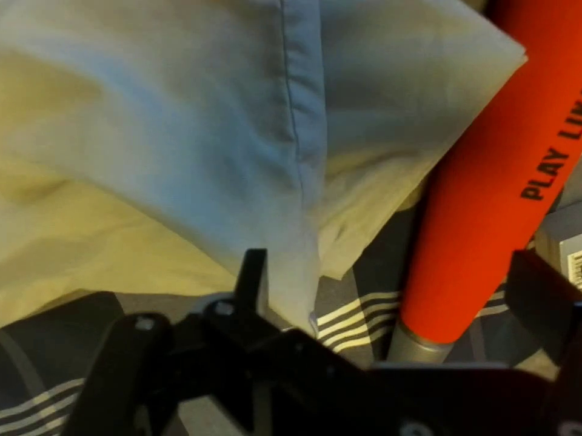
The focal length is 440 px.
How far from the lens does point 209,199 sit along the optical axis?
201mm

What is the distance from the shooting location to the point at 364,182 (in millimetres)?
242

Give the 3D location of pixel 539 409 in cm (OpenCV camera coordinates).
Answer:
(4.2, 3.2, 7.4)

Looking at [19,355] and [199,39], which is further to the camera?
[19,355]

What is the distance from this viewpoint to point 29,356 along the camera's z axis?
29.2 centimetres

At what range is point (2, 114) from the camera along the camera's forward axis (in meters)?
0.190

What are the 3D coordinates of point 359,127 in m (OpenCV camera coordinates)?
(0.035, -0.046, 0.227)

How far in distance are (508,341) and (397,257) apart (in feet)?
0.382

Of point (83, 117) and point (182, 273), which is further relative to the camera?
point (182, 273)

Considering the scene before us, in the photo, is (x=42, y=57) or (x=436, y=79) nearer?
(x=42, y=57)

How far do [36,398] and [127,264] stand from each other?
0.467 ft

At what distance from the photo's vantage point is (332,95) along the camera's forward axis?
22.2 centimetres

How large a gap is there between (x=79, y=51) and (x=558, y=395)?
0.197 metres

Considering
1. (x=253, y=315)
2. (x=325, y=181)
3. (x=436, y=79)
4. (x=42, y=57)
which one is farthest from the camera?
(x=325, y=181)

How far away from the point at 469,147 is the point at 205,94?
0.450ft

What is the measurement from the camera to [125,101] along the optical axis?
7.38 inches

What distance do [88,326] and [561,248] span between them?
0.308 meters

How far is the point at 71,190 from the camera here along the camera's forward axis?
20.3 cm

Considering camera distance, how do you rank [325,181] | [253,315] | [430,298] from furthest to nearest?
[430,298]
[325,181]
[253,315]

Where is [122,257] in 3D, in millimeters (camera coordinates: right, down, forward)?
(-90, 21, 238)

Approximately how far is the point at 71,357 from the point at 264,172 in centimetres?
19.7

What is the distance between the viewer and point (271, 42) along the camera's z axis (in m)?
0.197

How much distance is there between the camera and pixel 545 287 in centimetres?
13.3
